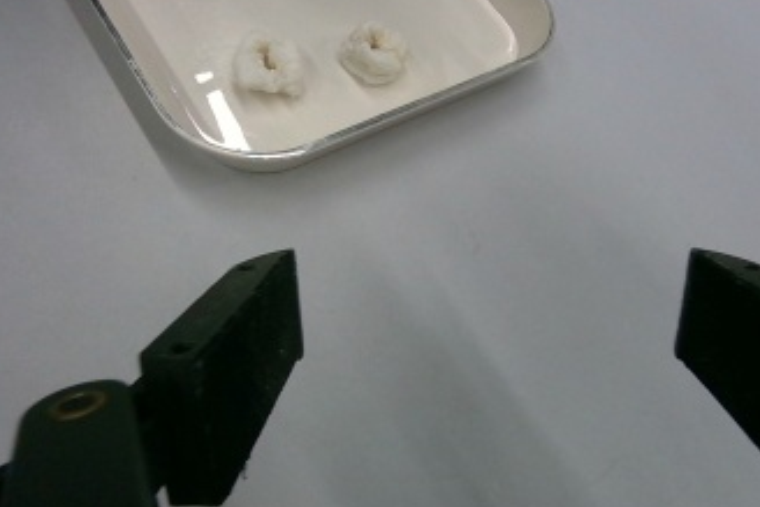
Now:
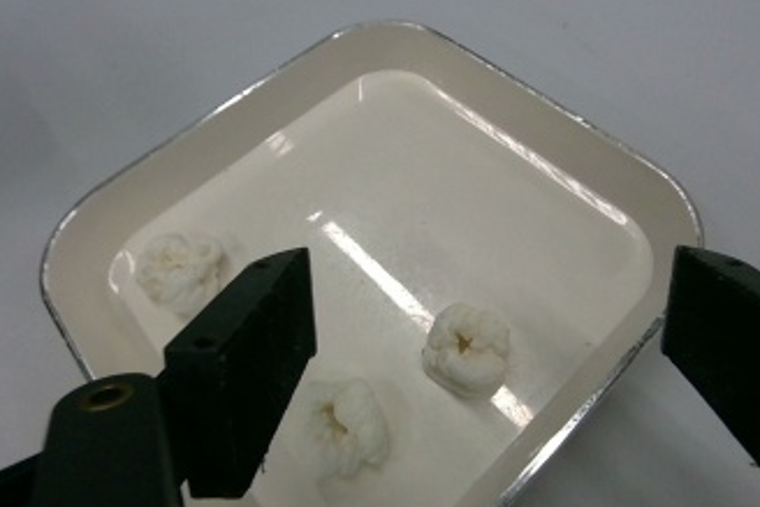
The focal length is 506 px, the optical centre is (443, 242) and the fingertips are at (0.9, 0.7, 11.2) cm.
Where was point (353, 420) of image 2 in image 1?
[283, 58]
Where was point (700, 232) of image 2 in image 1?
[549, 31]
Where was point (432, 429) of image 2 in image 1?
[335, 93]
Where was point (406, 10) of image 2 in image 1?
out of view
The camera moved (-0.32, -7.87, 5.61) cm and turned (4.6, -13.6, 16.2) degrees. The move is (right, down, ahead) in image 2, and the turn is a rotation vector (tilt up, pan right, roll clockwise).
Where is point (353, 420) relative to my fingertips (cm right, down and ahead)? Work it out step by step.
Match in image 1: (283, 58)
Lens distortion: small
With the camera's turn undone = (283, 58) rotated by (-4.6, 13.6, -16.2) degrees = (373, 142)
Shift in y = 142 - 420 = -278 px
Pixels from centre = 142 - 242 = -100 px
Depth = (focal length · move down - pixels from centre · move ahead) / shift = (506 · (-7.87) - (-100) · 5.61) / (-278) = (-3982.22 - (-561)) / (-278) = -3421.22 / (-278) = 12.3 cm
Right of the camera = (x - centre x) · depth / focal length = (353 - 443) · 12.3 / 506 = -2.2 cm
Down from the camera = (y - centre y) · depth / focal length = (420 - 242) · 12.3 / 506 = 4.3 cm
From the fingertips = (right, down, depth) - fingertips = (-2.2, 4.3, 12.3) - (0.9, 0.7, 11.2) = (-3.1, 3.6, 1.1) cm
Between the fingers? no
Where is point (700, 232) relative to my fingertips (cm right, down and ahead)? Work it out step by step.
Match in image 1: (549, 31)
Lens distortion: small
With the camera's turn undone = (549, 31) rotated by (-4.6, 13.6, -16.2) degrees = (614, 26)
Shift in y = 26 - 232 = -206 px
Pixels from centre = 26 - 242 = -216 px
Depth = (focal length · move down - pixels from centre · move ahead) / shift = (506 · (-7.87) - (-216) · 5.61) / (-206) = (-3982.22 - (-1211.76)) / (-206) = -2770.46 / (-206) = 13.4 cm
Right of the camera = (x - centre x) · depth / focal length = (700 - 443) · 13.4 / 506 = 6.8 cm
Down from the camera = (y - centre y) · depth / focal length = (232 - 242) · 13.4 / 506 = -0.3 cm
From the fingertips = (right, down, depth) - fingertips = (6.8, -0.3, 13.4) - (0.9, 0.7, 11.2) = (5.9, -1.0, 2.2) cm
Between the fingers? no
